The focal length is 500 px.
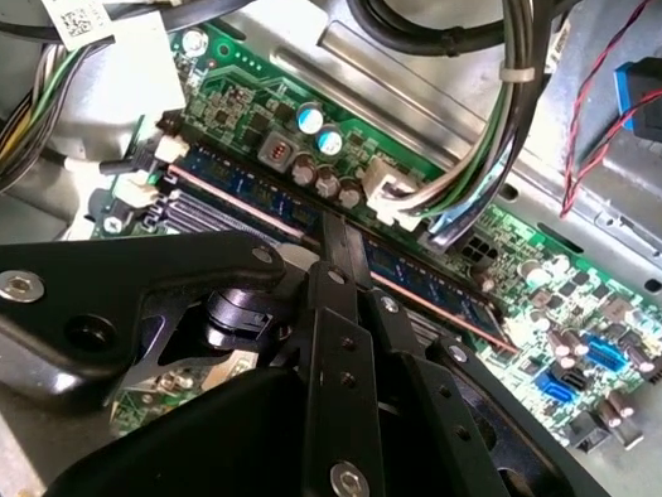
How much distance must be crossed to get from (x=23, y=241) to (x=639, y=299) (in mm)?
243

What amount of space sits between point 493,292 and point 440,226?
0.182 ft

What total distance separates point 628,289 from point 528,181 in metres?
0.07

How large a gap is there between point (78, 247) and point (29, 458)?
0.04 metres

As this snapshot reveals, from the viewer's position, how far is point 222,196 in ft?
0.50

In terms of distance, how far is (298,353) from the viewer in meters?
0.09

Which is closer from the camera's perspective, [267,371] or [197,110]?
[267,371]

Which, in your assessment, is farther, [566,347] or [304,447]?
[566,347]

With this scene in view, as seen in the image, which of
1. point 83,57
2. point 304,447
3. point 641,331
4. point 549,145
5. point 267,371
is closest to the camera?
point 304,447

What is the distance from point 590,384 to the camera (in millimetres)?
230

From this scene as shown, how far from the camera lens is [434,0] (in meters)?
0.17

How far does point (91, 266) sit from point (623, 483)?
9.70 inches

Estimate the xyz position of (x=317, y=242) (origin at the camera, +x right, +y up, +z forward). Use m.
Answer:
(-0.004, 0.002, 0.151)

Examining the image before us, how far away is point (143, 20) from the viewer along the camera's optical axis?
0.420ft

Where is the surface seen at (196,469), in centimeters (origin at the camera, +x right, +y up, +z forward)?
(-1.7, -2.8, 6.1)

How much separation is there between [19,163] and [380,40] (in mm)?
128

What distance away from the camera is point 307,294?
112mm

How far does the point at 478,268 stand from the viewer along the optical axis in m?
0.20

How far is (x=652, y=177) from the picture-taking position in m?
0.16

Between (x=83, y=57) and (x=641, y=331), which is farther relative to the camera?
(x=641, y=331)

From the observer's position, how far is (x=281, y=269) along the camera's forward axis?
11.6cm

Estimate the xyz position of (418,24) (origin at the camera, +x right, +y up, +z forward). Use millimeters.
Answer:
(28, 73, 166)

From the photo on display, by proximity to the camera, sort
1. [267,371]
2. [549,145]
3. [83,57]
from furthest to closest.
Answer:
1. [549,145]
2. [83,57]
3. [267,371]
